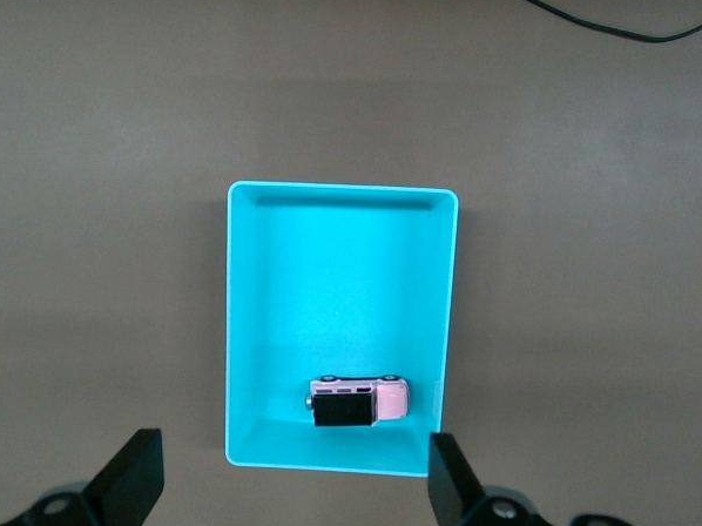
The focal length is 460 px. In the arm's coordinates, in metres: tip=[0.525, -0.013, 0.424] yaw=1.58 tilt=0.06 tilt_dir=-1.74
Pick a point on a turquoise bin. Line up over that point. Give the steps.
Turquoise bin: at (341, 269)
Spot straight below the gripper: (336, 289)
Error right in the picture: about 0.005 m
Error up in the picture: about 0.025 m
Picture right, in the arm's axes = (cos(yaw), sin(yaw)) = (cos(1.58), sin(1.58)) = (-0.009, 1.000)
Picture up, in the arm's axes = (-sin(yaw), cos(yaw)) = (-1.000, -0.009)
Move = error right * picture right + error up * picture up = 0.005 * (-0.009, 1.000) + 0.025 * (-1.000, -0.009) = (-0.025, 0.005) m
New position = tip + move = (0.525, -0.013) + (-0.025, 0.005) = (0.500, -0.008) m
Distance to move = sqrt((-0.025)^2 + 0.005^2) = 0.025 m
Lined up before moving (within 0.02 m)? 0.025 >= 0.02, so no
